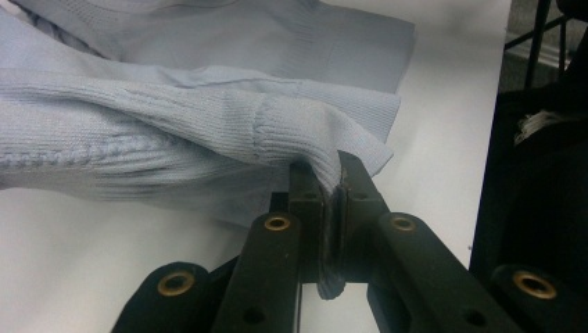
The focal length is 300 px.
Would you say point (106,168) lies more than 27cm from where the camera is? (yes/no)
no
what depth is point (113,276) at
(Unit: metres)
Point (113,276) sits about 0.17m away.
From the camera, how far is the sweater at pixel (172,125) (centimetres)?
I'd say 11cm.
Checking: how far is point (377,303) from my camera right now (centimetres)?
I'd estimate 7cm.
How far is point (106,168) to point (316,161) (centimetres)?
Roughly 8cm in a straight line.
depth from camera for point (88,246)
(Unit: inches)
7in from the camera.
